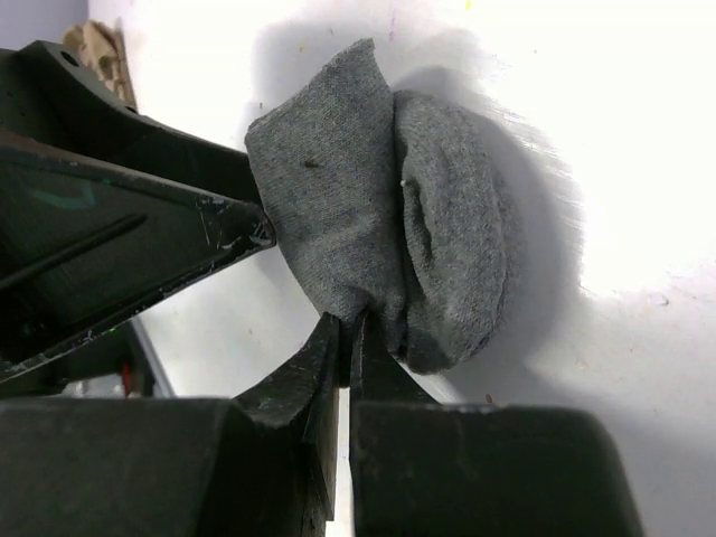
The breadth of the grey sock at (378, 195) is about 68 millimetres.
